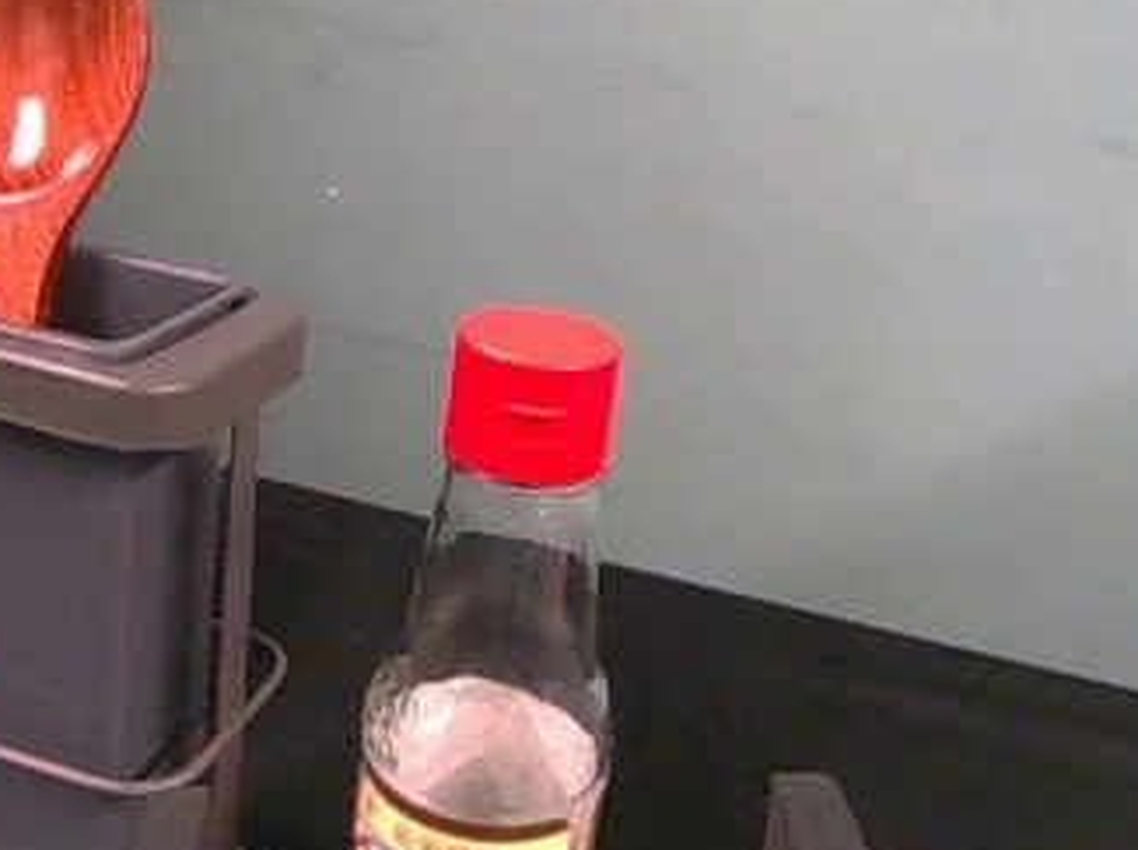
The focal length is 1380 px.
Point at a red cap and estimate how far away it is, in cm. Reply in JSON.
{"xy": [533, 369], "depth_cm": 22.6}
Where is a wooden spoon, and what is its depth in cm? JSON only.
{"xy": [5, 15], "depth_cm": 28.0}
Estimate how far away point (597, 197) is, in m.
0.803
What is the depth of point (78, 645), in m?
0.254
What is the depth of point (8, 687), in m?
0.264
